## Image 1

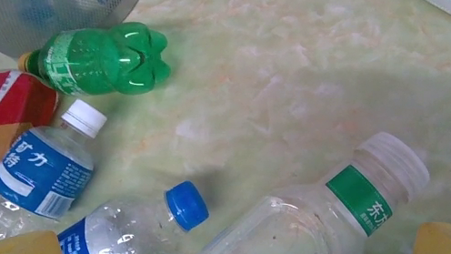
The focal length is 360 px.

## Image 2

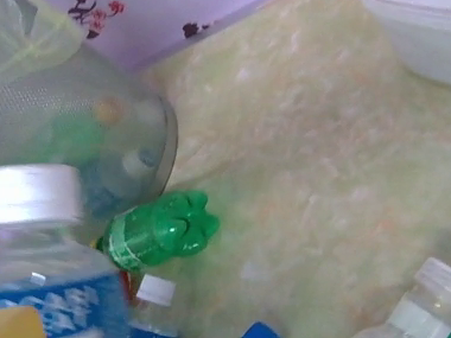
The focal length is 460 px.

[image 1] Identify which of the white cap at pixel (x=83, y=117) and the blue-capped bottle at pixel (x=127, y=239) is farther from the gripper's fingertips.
the white cap
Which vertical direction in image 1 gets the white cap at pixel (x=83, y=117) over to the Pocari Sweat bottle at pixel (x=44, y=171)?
down
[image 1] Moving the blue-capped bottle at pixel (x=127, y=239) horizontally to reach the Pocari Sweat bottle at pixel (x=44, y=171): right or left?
left
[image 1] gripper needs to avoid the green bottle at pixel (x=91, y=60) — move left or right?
right
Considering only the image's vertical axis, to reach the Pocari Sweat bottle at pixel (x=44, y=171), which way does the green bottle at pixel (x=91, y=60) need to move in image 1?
down
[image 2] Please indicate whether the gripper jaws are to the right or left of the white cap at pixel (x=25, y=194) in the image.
right
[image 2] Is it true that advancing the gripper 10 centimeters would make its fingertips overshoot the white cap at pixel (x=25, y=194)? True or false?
true
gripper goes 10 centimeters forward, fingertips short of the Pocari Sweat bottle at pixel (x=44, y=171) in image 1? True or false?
true
